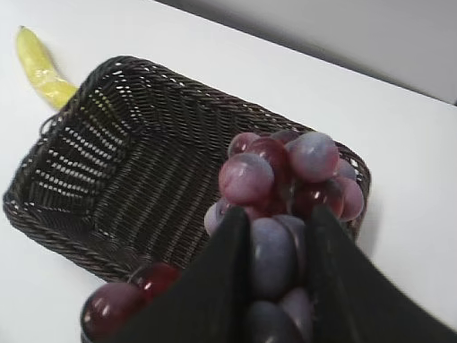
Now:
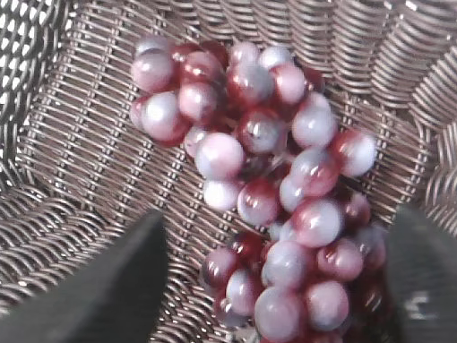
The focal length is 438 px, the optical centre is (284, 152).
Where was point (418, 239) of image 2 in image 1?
on the gripper
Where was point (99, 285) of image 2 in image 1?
on the gripper
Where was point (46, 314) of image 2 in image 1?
on the gripper
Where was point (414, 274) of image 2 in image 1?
on the gripper
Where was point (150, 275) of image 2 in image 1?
on the gripper
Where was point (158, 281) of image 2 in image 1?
on the gripper
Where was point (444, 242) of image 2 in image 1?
on the gripper
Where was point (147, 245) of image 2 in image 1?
on the gripper
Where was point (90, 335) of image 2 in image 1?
on the gripper
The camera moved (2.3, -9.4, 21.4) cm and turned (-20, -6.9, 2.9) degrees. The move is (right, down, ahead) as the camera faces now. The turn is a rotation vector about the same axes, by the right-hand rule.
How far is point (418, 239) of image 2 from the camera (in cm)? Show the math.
Match in image 1: it moves with the camera, so can't triangulate
Depth by eye ≈ 10.5 cm
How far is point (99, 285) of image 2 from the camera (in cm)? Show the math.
Match in image 1: it moves with the camera, so can't triangulate
Depth by eye ≈ 8.6 cm
